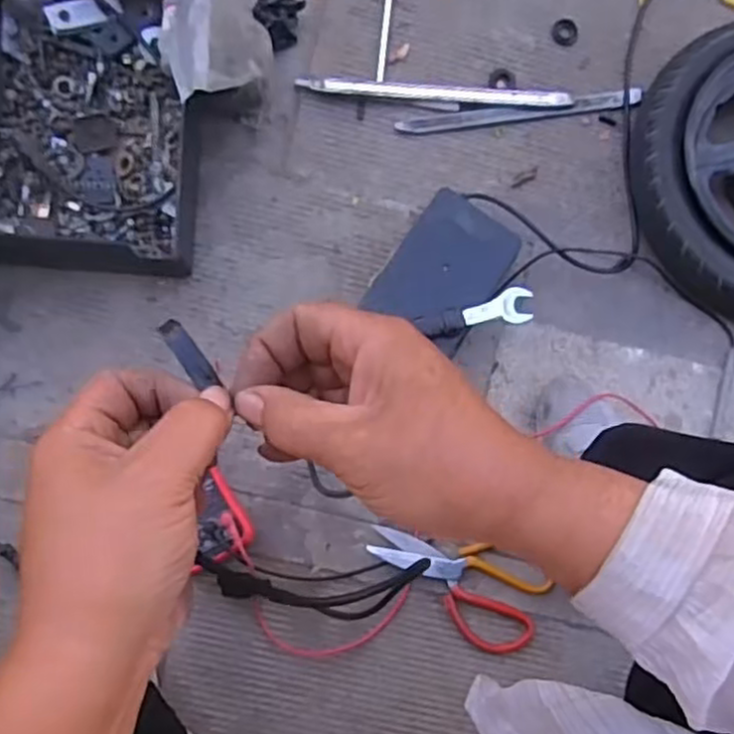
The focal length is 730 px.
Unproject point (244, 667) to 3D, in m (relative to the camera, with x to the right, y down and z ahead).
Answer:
(-0.127, 0.317, 0.734)

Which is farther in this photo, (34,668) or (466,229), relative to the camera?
(466,229)

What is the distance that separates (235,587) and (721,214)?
66.9 cm

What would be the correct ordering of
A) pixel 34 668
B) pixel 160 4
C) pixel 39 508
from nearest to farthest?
pixel 34 668
pixel 39 508
pixel 160 4

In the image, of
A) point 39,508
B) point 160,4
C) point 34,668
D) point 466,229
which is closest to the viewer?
point 34,668

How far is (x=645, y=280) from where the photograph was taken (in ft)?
2.799

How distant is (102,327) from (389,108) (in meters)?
0.403

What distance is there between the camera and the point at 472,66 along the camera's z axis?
90.1 centimetres

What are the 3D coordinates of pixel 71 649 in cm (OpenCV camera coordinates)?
(-9.7, 9.4, 23.6)

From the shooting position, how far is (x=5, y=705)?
9.15 inches

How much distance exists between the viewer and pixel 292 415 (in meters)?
0.279

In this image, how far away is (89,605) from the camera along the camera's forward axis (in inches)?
9.47

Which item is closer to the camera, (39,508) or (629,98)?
(39,508)

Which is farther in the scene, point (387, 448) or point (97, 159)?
point (97, 159)

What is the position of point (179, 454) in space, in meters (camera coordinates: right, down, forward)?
(-0.066, 0.033, 0.261)

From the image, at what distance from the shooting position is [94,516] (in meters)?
0.252

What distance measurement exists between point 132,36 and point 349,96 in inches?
9.37

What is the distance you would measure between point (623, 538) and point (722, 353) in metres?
0.667

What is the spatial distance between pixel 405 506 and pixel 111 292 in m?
0.647

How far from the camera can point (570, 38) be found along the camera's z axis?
91.5 cm

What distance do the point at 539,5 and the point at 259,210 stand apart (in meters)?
0.415

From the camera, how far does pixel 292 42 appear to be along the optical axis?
896mm

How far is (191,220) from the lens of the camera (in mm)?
839
